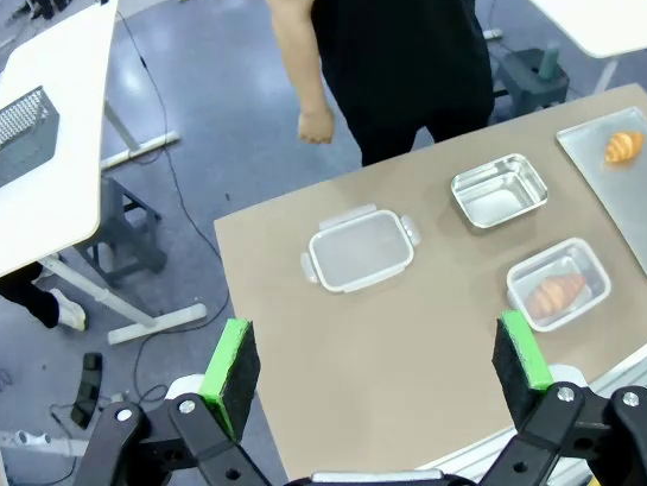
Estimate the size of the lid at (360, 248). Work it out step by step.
Actual size ≈ 20.4 cm
Opposite edges: (314, 268), (410, 228)
Size in the image = √((410 - 314)² + (268 - 228)²) = 104 px
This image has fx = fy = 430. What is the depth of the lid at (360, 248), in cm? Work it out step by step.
Distance = focal length × actual size / size in the image = 430 × 20.4 / 104 = 84.3 cm
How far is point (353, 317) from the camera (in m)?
0.771
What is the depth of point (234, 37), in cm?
256.1
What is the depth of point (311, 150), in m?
2.063
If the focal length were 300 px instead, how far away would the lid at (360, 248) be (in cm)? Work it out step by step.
Distance = focal length × actual size / size in the image = 300 × 20.4 / 104 = 58.8 cm
